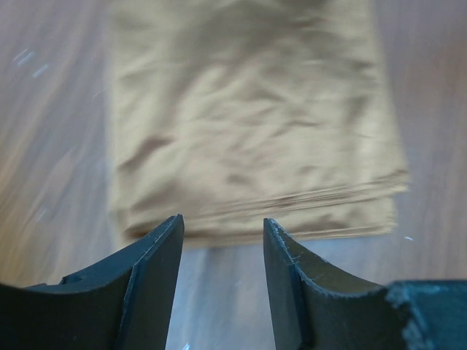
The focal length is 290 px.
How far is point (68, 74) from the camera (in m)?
0.26
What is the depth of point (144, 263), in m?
0.09
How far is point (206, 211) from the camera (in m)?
0.24
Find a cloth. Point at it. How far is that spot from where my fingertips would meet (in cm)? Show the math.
Where the fingertips would meet: pixel (222, 224), depth ≈ 14.8 cm
Cloth: pixel (252, 113), depth ≈ 25.6 cm
Forward = object depth - fingertip depth = 25.6 - 14.8 = 10.8 cm
Right of the fingertips ≈ 2.1 cm
Down from the fingertips ≈ -8.2 cm
Total distance = √(forward² + right² + down²) = √(10.8² + 2.1² + (-8.2)²) = 13.7 cm
